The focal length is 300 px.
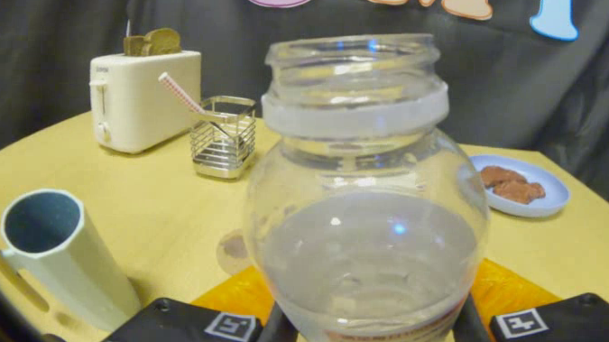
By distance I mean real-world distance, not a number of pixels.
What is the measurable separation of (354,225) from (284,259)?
0.86 inches

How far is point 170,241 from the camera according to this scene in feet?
0.88

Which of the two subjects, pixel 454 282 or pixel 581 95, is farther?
pixel 581 95

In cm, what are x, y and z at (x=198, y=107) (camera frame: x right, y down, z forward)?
(-14.0, -8.5, 35.5)

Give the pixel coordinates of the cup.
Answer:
(61, 255)

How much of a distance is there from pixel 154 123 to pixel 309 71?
0.46 meters

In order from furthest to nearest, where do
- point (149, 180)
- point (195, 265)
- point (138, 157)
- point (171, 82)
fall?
point (138, 157)
point (149, 180)
point (171, 82)
point (195, 265)

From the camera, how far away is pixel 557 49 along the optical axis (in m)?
0.48

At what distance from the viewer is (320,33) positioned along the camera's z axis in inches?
25.36

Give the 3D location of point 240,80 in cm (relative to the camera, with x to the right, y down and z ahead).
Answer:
(-18.4, -26.9, 75.8)

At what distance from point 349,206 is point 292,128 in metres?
0.02

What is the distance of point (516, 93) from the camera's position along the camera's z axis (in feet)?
1.86

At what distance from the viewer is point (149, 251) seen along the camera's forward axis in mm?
251

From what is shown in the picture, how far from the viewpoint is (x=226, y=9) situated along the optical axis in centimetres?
67.5

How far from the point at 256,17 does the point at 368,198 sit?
0.77 meters

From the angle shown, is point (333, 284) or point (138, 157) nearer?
point (333, 284)

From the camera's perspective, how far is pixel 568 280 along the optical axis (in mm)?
187

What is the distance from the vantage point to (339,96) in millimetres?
61

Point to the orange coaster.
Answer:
(508, 291)
